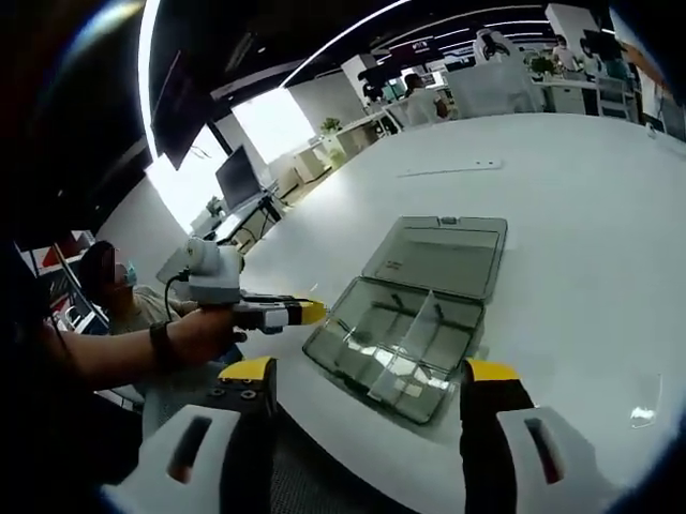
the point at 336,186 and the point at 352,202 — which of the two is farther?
the point at 336,186

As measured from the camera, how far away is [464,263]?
0.234 m

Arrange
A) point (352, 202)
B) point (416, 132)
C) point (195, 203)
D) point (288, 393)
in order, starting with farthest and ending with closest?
point (195, 203), point (416, 132), point (352, 202), point (288, 393)

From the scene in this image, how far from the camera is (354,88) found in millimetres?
4904

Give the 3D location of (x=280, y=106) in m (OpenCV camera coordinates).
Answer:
(-1.851, -3.544, 4.061)

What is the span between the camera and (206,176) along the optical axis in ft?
10.519

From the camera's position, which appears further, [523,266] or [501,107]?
[501,107]

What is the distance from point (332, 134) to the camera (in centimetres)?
373.1

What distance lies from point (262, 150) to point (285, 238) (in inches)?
177.07

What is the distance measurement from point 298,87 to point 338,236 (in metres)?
5.753

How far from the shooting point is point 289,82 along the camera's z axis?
400.1 cm

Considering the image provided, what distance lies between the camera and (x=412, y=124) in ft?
6.058

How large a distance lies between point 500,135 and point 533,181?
34.7cm

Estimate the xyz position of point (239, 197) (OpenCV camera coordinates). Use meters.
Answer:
(-0.563, -0.292, 0.911)

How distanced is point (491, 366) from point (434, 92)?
2.547m

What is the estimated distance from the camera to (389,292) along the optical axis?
0.263 m

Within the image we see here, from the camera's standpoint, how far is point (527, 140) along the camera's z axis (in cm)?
43.7
